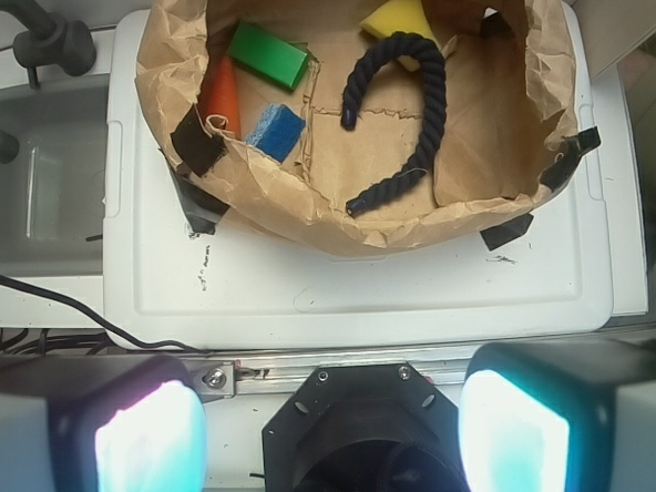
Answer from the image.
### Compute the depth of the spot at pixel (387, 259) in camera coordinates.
About 11.6 inches.

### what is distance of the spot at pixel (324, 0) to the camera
About 11.4 inches.

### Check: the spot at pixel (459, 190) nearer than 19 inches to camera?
Yes.

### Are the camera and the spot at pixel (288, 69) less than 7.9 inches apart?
No.

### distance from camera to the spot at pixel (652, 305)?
About 11.9 inches.

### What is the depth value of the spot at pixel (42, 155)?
About 12.7 inches.

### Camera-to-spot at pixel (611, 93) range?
About 12.1 inches.

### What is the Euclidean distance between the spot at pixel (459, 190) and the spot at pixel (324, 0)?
About 7.4 inches.

